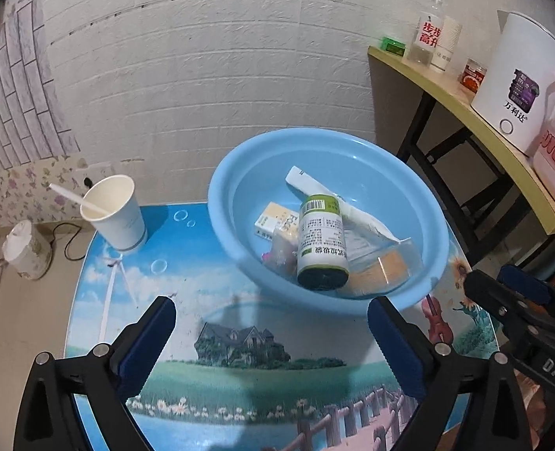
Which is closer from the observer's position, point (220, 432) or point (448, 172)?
point (220, 432)

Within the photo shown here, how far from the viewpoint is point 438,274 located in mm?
177

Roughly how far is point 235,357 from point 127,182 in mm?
226

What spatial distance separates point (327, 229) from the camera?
0.746 feet

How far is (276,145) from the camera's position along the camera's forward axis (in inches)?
11.66

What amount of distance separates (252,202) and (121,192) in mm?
164

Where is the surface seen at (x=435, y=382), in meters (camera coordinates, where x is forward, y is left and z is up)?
(0.049, -0.048, -0.046)

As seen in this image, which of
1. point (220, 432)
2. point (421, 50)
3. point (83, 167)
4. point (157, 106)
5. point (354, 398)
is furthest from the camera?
point (83, 167)

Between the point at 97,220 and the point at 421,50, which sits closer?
the point at 97,220

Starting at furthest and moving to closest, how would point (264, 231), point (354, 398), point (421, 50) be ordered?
1. point (421, 50)
2. point (264, 231)
3. point (354, 398)

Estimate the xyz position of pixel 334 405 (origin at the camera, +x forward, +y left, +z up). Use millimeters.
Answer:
(183, -57, -175)

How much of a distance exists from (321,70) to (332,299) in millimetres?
594

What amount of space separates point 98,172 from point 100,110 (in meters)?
0.25

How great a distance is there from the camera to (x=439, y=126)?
1.677ft

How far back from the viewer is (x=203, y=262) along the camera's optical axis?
0.899 ft

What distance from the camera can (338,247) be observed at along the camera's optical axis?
0.709 ft

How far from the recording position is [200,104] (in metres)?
0.57

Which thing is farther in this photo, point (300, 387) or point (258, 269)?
point (300, 387)

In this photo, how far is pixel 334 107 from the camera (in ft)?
2.05

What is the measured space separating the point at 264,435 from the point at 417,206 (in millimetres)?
302

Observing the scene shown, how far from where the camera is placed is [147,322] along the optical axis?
0.08 m

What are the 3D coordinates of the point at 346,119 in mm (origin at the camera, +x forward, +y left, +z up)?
(655, -207, 320)

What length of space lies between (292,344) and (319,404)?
70 millimetres
